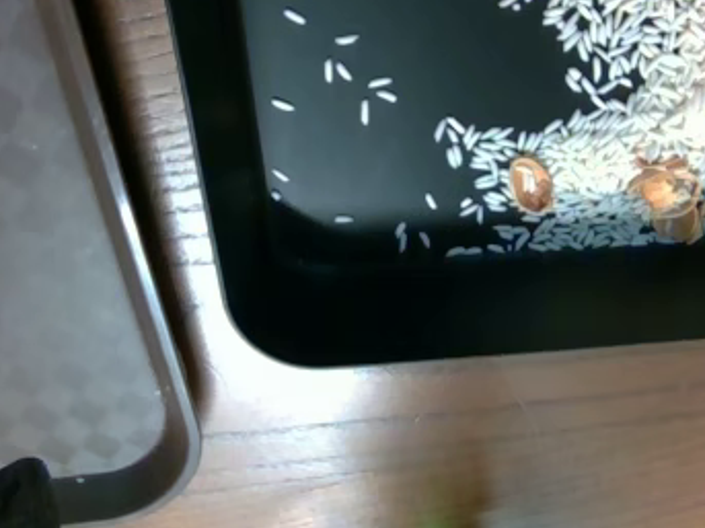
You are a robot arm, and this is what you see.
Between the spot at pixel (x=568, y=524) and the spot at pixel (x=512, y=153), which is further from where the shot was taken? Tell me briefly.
The spot at pixel (x=568, y=524) is deeper.
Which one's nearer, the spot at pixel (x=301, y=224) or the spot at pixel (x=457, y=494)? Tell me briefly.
That would be the spot at pixel (x=301, y=224).
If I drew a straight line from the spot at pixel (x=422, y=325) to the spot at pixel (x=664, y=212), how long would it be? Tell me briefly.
Around 8.7 cm, point to point.
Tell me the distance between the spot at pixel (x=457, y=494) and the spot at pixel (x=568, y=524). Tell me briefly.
Approximately 5.8 cm.
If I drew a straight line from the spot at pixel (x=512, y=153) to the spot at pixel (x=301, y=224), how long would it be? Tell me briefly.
7.0 cm
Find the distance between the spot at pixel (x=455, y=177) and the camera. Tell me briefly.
Roughly 20.7 cm from the viewpoint.
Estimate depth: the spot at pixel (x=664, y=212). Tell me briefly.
Around 21.1 cm.
